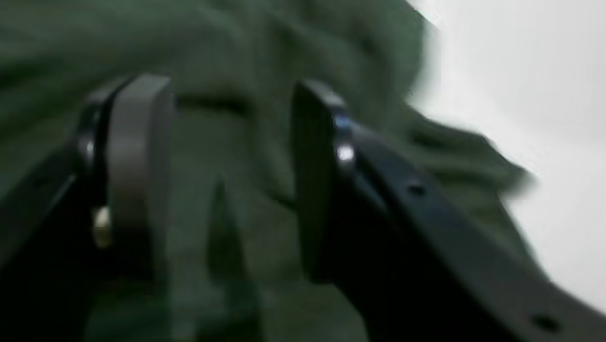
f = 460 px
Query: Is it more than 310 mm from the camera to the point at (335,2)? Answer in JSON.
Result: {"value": false}
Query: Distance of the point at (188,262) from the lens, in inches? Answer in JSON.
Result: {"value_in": 8.4}
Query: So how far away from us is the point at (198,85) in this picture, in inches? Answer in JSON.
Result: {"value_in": 8.4}
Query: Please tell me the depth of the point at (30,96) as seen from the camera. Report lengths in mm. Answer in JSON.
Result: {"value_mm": 196}
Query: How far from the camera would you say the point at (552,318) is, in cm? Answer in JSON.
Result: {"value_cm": 6.0}
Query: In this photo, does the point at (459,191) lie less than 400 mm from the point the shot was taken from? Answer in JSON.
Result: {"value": true}
